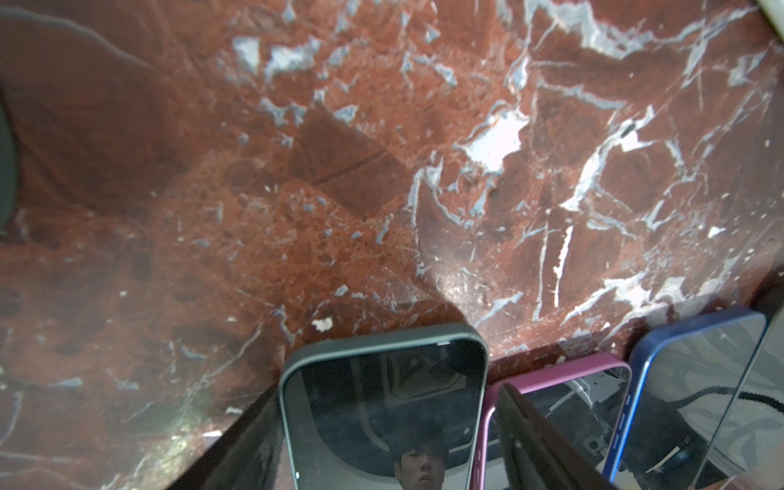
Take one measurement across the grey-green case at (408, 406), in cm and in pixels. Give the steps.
Actual size ≈ 7.2 cm
Opposite edges: (279, 406), (479, 406)
Size in pixels = 479 - 279 = 200 px
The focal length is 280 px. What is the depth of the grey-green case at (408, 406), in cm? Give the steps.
Depth = focal length · actual size / size in pixels = 280 · 7.2 / 200 = 10.1 cm
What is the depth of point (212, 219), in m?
0.07
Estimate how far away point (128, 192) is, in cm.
6.8
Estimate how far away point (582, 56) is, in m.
0.08
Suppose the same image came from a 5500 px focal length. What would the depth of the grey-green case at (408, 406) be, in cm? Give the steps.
Depth = focal length · actual size / size in pixels = 5500 · 7.2 / 200 = 198.0 cm
